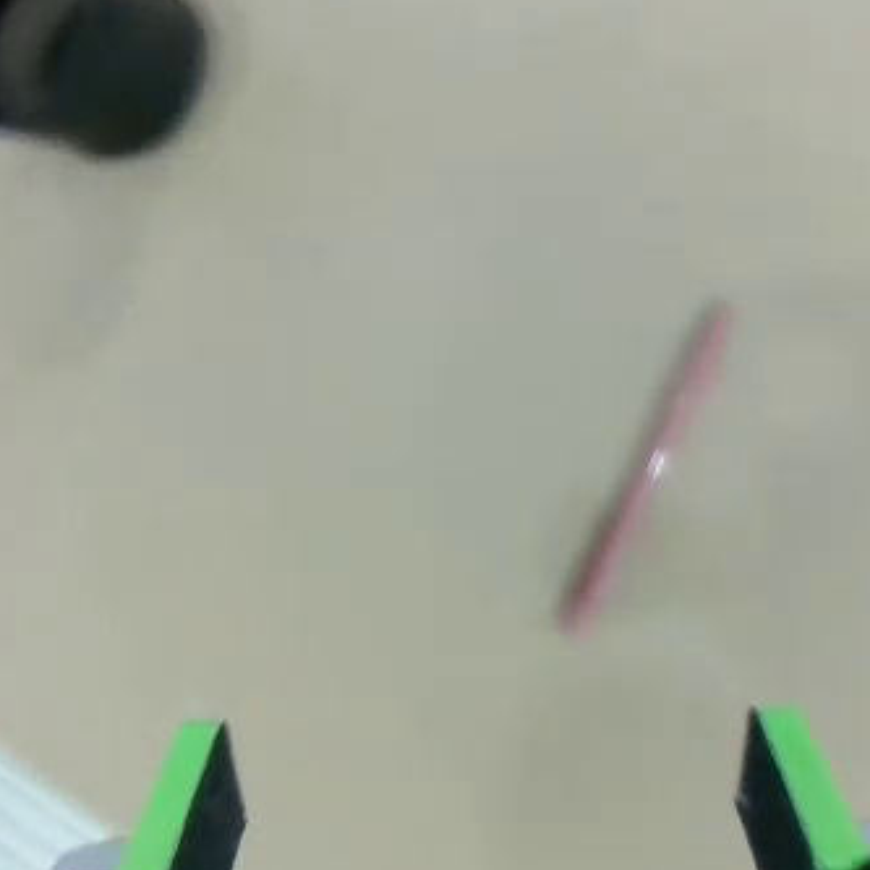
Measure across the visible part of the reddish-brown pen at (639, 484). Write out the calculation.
Physical span: about 14.1 cm
Edge pixels: (569, 631), (725, 306)
Apparent span = sqrt((725 - 569)^2 + (631 - 306)^2) = 361 px
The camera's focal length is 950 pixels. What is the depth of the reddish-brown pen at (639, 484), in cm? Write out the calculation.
Depth = focal length * physical span / apparent span = 950 * 14.1 / 361 = 37.1 cm
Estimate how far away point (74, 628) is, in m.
0.410
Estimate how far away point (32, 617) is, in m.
0.413
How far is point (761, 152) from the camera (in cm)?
33.4
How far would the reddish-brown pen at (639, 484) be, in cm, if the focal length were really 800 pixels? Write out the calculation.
Depth = focal length * physical span / apparent span = 800 * 14.1 / 361 = 31.2 cm
